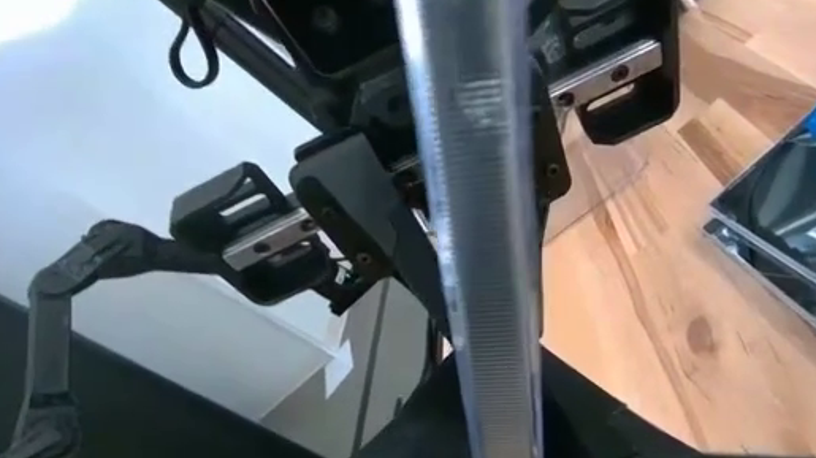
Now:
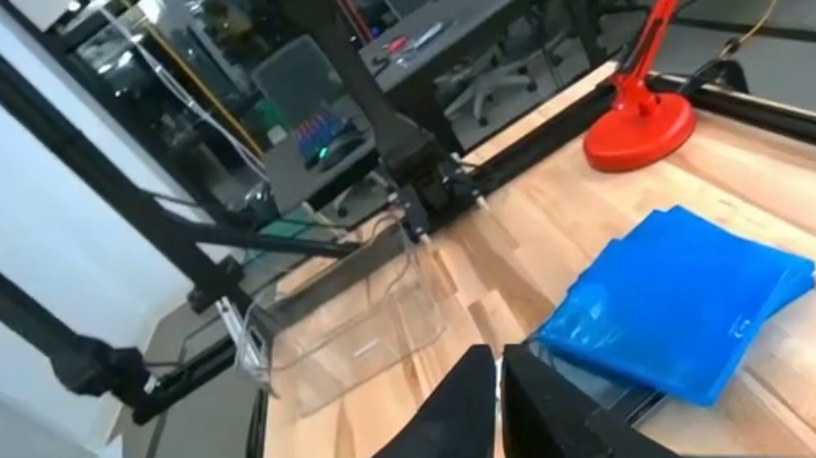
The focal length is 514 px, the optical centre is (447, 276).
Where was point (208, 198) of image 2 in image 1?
hidden
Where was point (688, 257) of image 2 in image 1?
out of view
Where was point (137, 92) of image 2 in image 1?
hidden
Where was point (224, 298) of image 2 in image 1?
hidden
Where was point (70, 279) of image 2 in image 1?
hidden
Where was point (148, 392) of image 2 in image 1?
[339, 283]
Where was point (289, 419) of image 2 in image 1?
hidden
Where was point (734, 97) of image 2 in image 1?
out of view
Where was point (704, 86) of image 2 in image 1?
out of view
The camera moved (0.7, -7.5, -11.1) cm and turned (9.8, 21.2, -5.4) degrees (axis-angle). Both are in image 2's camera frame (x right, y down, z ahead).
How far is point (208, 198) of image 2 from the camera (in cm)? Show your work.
Match in image 1: hidden, so can't triangulate
Estimated depth ≈ 352.7 cm
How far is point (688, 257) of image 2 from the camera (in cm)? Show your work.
Match in image 1: out of view, so can't triangulate
Estimated depth ≈ 46.8 cm
